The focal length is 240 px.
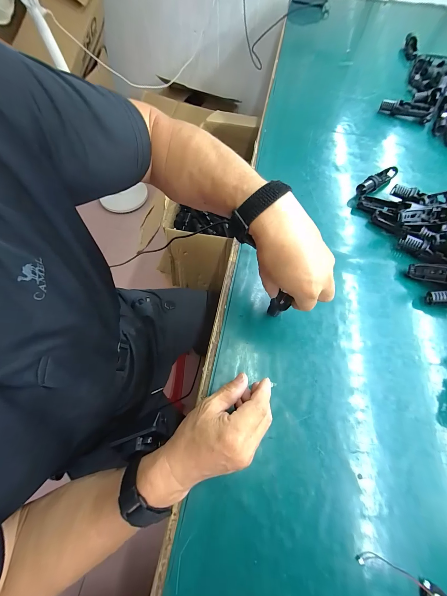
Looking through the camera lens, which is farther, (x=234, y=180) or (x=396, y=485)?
(x=396, y=485)

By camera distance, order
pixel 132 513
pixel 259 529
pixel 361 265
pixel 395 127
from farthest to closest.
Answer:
1. pixel 395 127
2. pixel 361 265
3. pixel 259 529
4. pixel 132 513

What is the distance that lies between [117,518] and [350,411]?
0.308m

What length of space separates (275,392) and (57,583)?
0.299 m

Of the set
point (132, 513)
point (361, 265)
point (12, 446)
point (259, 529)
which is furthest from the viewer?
point (361, 265)

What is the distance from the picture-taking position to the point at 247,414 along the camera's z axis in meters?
0.249

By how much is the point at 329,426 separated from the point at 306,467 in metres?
0.058

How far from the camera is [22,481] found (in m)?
0.225

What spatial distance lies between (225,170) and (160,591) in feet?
1.467

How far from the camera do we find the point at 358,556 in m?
0.263

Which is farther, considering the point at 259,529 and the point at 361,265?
the point at 361,265

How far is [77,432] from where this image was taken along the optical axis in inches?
11.64

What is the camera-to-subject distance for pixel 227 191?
24.8cm

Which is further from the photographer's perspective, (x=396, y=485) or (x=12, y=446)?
(x=396, y=485)

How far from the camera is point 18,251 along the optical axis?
7.12 inches

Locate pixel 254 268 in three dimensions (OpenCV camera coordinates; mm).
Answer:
(55, -53, 421)

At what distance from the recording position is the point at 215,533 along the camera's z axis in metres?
0.269

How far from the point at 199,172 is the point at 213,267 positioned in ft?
1.429

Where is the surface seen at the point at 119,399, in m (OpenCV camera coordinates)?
(-0.172, 0.169, 0.394)

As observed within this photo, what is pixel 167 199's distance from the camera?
663 mm

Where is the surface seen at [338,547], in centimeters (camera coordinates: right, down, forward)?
(13.0, 28.0, 26.7)

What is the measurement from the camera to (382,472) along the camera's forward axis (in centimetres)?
29.7

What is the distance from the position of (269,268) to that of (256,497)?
0.271m
